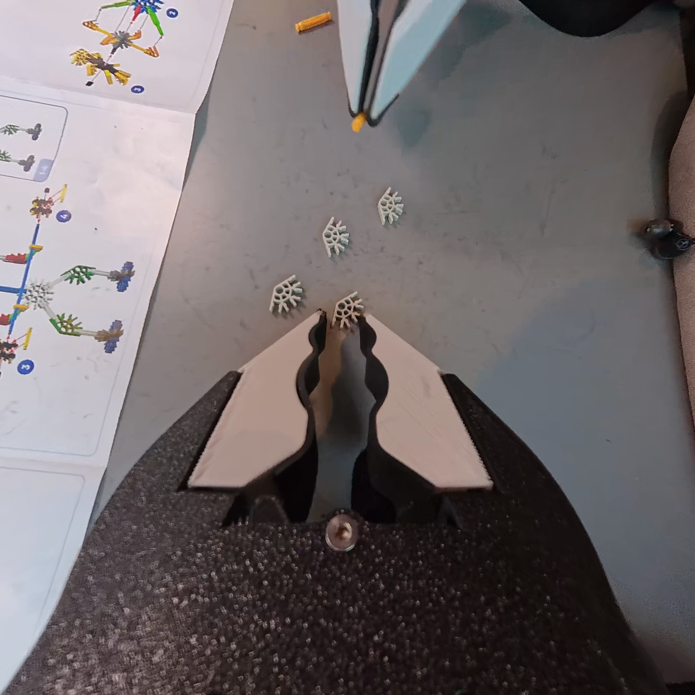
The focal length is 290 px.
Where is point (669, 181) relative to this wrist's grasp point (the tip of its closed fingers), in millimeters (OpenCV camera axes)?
(211, -94, 38)

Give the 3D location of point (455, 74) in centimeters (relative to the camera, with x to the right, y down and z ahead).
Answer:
(7.2, -18.1, 19.4)

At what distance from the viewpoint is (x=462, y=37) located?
200 millimetres

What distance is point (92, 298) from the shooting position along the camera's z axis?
0.470 ft

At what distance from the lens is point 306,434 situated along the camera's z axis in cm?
7.5

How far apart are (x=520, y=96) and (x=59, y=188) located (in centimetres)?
28.3

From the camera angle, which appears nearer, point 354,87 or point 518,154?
point 354,87

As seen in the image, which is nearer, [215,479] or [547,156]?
[215,479]

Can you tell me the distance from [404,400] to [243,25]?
252 mm

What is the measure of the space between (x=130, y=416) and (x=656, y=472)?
27.1cm

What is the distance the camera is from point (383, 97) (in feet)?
0.405

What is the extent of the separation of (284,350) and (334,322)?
0.052 meters

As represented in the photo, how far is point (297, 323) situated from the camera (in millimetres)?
153

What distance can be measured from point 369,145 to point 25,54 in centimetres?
19.7

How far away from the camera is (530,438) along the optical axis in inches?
6.06

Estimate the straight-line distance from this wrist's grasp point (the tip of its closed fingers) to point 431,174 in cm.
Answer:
10.8

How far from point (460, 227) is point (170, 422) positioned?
0.617 ft

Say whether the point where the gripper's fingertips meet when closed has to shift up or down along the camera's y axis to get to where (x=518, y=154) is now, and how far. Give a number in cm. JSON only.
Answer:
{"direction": "up", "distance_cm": 11.0}

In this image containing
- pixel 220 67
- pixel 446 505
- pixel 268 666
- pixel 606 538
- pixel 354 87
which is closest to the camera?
pixel 268 666

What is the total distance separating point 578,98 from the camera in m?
0.201

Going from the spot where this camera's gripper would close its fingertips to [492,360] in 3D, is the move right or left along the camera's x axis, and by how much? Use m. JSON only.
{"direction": "right", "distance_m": 0.079}

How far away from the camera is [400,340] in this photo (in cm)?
11.3

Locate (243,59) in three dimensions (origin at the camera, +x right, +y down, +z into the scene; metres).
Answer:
(-0.063, -0.176, 0.178)

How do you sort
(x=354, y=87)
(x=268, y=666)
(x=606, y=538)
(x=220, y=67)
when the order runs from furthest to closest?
(x=220, y=67)
(x=606, y=538)
(x=354, y=87)
(x=268, y=666)

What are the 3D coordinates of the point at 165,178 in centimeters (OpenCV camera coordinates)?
(-9.9, -9.2, 15.9)

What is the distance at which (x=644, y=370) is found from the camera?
6.62 inches
